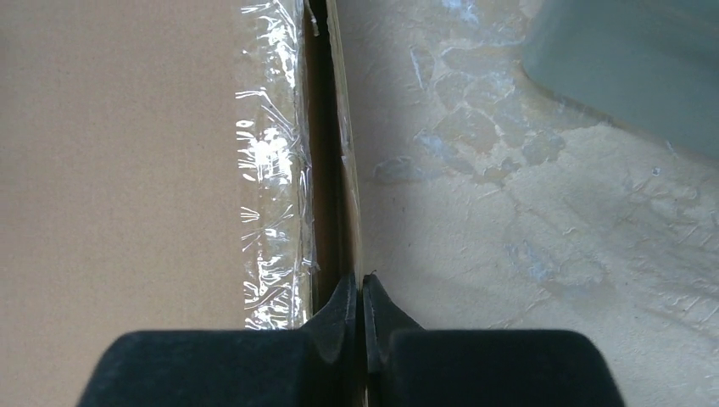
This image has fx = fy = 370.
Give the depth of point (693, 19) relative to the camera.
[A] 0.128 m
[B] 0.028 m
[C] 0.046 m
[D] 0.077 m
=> D
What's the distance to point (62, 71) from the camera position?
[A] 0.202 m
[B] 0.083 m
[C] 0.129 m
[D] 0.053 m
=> A
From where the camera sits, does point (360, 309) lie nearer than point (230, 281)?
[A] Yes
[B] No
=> A
